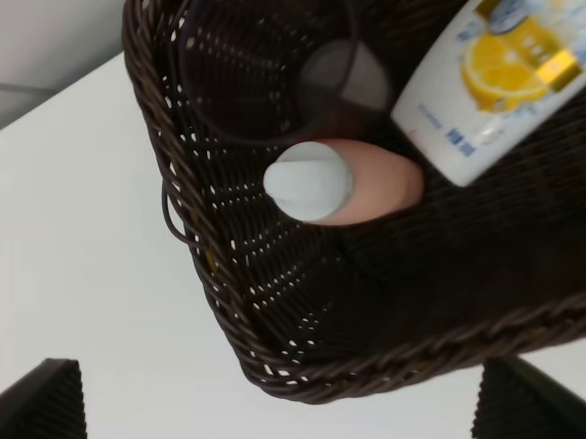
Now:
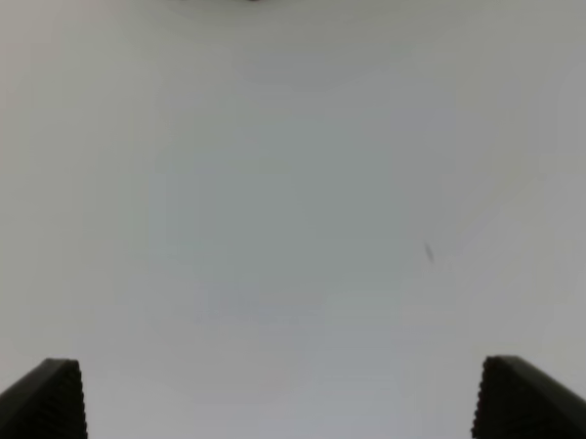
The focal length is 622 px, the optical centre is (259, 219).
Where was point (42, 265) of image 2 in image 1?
out of view
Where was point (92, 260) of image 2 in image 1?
out of view
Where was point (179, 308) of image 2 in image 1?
out of view
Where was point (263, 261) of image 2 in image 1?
out of view
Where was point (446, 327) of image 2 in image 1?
out of view
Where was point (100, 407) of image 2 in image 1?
out of view
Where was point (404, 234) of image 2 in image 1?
out of view
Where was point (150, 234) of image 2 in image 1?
out of view
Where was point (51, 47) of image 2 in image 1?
[141, 303]
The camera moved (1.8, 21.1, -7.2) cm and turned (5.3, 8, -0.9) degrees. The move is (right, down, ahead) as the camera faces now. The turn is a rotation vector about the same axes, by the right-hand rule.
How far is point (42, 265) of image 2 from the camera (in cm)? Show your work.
Match in image 1: out of view, so can't triangulate
Depth ~ 45.4 cm
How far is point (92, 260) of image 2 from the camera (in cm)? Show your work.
Match in image 1: out of view, so can't triangulate
Depth ~ 44.3 cm
